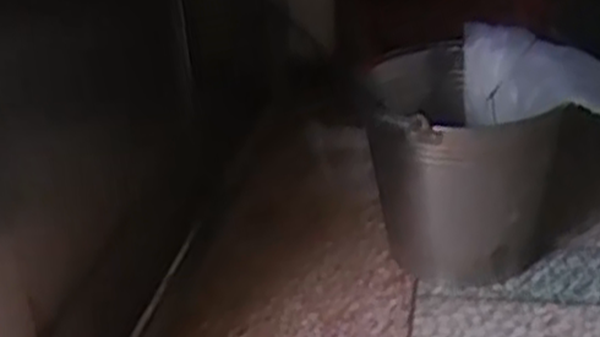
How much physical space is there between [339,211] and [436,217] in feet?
1.072

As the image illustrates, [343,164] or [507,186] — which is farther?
[343,164]

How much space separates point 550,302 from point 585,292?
2.24 inches

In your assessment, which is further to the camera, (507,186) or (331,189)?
(331,189)

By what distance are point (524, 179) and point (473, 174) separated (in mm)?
103

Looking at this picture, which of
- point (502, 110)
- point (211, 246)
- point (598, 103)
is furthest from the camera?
point (211, 246)

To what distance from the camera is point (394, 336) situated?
4.105 feet

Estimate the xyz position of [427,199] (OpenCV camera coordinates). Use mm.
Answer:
(177, 42, 1234)

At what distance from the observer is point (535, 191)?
1310mm

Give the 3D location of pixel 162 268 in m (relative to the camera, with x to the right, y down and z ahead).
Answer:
(-0.225, 0.164, 1.472)

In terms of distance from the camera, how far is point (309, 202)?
5.098 feet

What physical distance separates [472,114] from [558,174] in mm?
158

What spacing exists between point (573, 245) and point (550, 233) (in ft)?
0.155

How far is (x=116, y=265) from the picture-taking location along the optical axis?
142.1cm

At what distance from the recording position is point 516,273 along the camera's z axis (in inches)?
53.31

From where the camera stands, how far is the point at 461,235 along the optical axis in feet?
4.211

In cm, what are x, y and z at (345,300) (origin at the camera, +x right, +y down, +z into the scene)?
(6.8, 19.5, 132.6)

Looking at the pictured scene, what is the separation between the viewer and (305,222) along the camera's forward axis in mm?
1572

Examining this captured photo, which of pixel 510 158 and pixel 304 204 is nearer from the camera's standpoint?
pixel 510 158

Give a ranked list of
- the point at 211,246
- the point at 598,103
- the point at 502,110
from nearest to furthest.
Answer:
the point at 598,103 → the point at 502,110 → the point at 211,246

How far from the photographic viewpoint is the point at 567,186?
1.369 metres

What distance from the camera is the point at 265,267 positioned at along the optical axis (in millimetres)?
1560

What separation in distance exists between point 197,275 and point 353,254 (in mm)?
266
